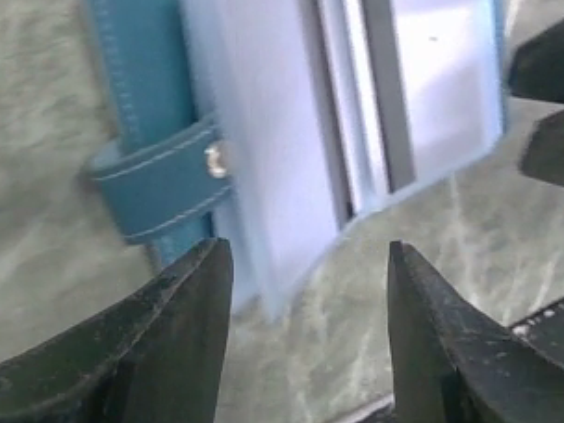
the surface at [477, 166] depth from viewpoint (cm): 28.7
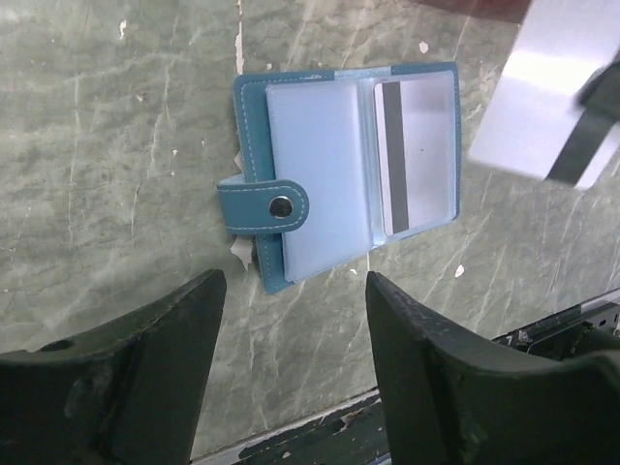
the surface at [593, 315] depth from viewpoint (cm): 41.8
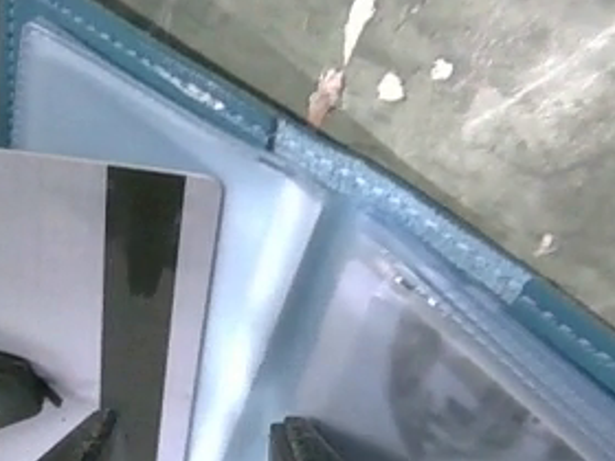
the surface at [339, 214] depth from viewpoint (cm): 13.0
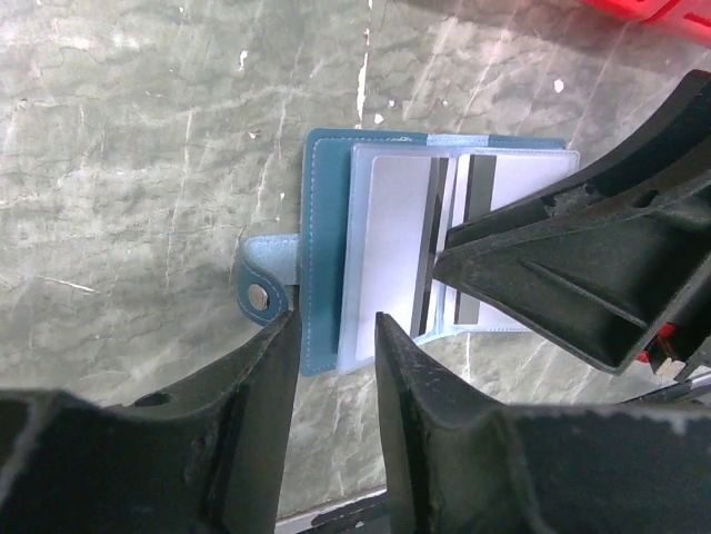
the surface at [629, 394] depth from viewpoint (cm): 36.3
